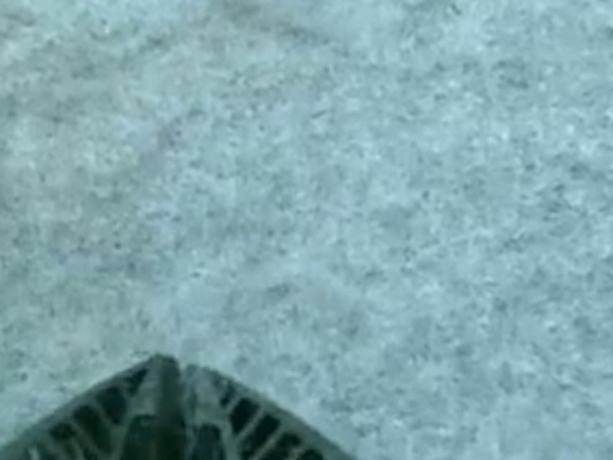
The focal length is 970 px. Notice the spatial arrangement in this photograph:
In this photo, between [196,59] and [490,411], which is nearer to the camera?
[490,411]

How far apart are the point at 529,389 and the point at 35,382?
0.277 ft

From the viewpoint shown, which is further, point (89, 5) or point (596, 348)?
point (89, 5)

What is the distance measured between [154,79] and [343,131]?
0.039 m

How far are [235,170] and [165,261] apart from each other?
0.072ft

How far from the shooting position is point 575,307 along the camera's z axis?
0.571 feet

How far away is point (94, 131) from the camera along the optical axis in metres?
0.187

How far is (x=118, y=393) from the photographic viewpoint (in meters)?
0.120

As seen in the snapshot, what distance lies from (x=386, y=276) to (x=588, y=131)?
4.9 centimetres

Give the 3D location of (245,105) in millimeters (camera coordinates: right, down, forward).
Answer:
(-12, -24, 189)

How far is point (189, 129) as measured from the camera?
0.614ft

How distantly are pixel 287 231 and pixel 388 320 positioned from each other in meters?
0.025

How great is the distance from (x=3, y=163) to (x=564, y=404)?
0.110 metres

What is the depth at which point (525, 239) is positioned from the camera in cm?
17.9

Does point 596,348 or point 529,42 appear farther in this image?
point 529,42

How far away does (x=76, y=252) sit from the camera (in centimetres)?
17.7

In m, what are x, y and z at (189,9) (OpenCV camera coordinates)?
(-0.024, -0.045, 0.198)

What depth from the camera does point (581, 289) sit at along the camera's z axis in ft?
0.575

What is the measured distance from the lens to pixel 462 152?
7.31 inches

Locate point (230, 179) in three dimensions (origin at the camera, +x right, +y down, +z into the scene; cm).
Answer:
(-1.4, -1.0, 18.3)

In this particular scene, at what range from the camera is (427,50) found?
0.638ft
